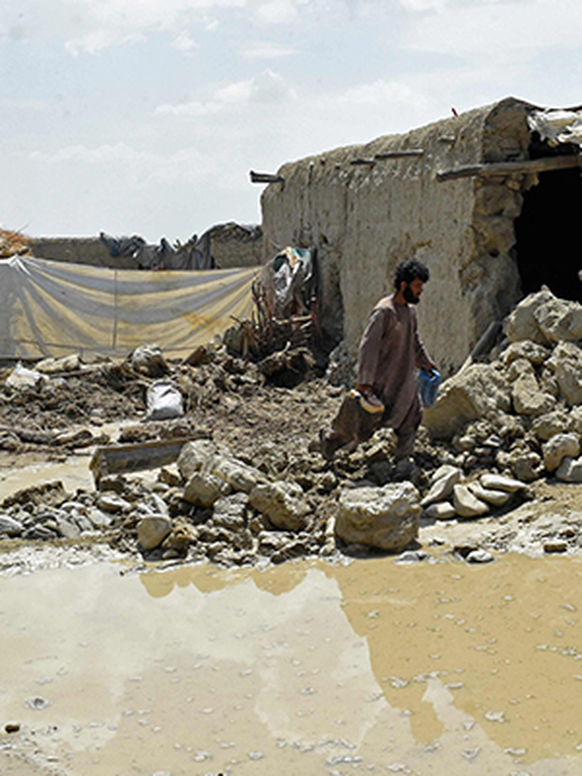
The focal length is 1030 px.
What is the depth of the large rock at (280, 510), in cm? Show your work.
Edge pixels: (251, 506), (310, 507)
True size ≈ 36.8 cm
Size in the image = √((310 - 251)² + (507 - 506)²) = 59 px
Distance from the camera = focal length × true size / size in the image = 1030 × 36.8 / 59 = 642.4 cm
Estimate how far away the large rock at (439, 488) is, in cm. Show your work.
Edge pixels: (454, 466), (423, 506)
True size ≈ 33.7 cm
Size in the image = √((454 - 423)² + (506 - 466)²) = 51 px
Distance from the camera = focal length × true size / size in the image = 1030 × 33.7 / 51 = 680.6 cm
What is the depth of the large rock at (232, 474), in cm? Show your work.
Edge pixels: (214, 457), (256, 487)
True size ≈ 32.8 cm
Size in the image = √((256 - 214)² + (487 - 457)²) = 52 px
Distance from the camera = focal length × true size / size in the image = 1030 × 32.8 / 52 = 649.7 cm
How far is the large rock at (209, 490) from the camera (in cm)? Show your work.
Edge pixels: (183, 489), (230, 489)
True size ≈ 29.7 cm
Size in the image = 230 - 183 = 47 px
Distance from the camera = focal length × true size / size in the image = 1030 × 29.7 / 47 = 650.9 cm
